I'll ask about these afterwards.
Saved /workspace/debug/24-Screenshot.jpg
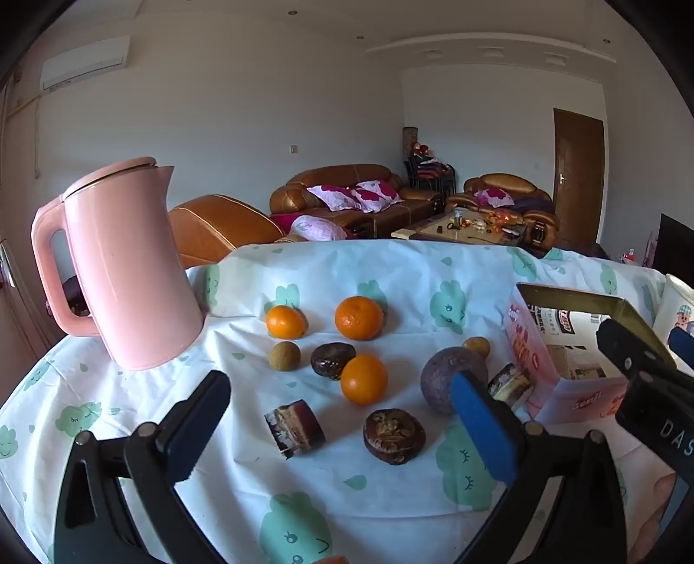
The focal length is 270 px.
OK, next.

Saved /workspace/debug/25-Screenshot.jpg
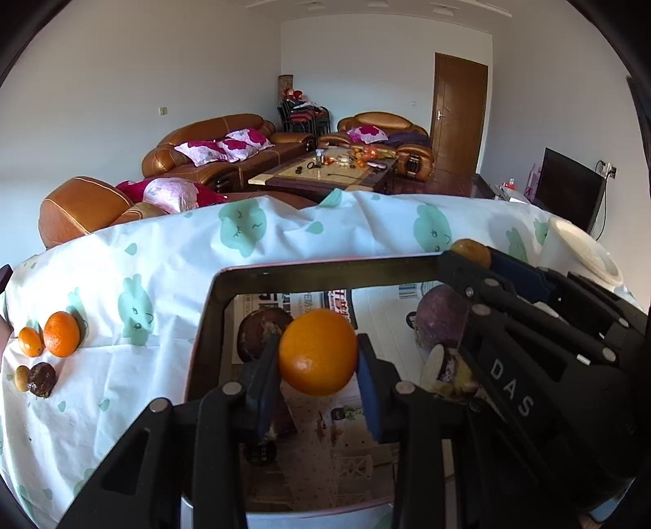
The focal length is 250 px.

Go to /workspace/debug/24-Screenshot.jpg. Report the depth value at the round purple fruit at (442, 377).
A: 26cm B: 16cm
B
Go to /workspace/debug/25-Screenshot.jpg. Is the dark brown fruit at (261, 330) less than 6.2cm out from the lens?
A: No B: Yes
A
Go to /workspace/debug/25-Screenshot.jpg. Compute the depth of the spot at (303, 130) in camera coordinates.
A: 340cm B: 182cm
A
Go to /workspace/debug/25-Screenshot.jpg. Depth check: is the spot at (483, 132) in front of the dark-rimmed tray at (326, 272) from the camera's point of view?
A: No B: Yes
A
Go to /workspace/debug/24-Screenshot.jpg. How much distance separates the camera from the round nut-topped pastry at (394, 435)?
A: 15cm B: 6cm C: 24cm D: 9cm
A
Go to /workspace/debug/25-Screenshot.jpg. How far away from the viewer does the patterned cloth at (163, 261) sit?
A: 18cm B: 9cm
A
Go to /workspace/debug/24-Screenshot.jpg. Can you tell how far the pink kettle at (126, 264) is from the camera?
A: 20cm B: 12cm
A
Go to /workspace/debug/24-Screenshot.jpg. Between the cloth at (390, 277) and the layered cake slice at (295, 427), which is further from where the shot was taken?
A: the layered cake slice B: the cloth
B
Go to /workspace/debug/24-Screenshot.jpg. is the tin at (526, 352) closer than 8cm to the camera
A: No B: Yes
A
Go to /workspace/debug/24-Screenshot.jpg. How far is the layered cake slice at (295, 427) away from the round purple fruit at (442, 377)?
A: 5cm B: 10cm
B
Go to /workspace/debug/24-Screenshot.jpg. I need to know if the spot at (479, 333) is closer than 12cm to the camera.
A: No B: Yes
A
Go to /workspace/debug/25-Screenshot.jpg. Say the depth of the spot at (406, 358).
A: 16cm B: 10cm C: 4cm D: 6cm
A
